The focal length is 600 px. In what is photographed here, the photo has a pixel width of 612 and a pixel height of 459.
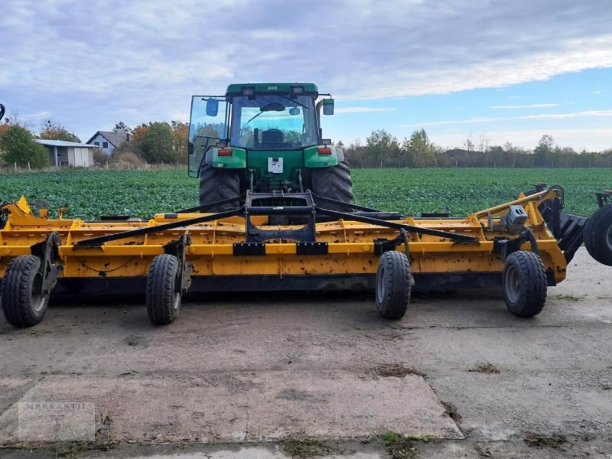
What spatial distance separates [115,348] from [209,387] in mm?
1232

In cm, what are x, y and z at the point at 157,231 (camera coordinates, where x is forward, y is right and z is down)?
(610, -150, 2)

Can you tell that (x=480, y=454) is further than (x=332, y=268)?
No

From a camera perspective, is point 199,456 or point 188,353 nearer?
point 199,456

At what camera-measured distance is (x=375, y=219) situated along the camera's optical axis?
6145 millimetres

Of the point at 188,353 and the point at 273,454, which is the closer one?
the point at 273,454

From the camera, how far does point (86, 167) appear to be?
2172 inches

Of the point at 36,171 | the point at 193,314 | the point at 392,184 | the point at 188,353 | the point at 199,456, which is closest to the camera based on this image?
the point at 199,456

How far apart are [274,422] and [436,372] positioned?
54.8 inches

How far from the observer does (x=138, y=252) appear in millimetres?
6121

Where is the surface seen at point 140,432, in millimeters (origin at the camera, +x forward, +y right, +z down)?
(3365, -923, 1132)

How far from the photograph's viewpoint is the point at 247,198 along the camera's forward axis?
650cm

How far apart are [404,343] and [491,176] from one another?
40.8m

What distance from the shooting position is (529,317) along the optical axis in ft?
18.6

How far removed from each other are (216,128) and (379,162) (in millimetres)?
53784

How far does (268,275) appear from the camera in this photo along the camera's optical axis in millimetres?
6242

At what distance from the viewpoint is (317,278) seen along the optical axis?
6.29 m

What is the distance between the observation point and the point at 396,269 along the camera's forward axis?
5414 mm

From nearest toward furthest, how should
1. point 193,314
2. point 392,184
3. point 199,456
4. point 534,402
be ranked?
point 199,456, point 534,402, point 193,314, point 392,184

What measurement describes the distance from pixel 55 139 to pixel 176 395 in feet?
268

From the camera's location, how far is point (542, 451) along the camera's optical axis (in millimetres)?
3158

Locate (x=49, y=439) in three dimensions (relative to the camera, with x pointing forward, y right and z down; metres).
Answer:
(3.31, -1.41, 1.15)

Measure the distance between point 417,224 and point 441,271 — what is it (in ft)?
2.35
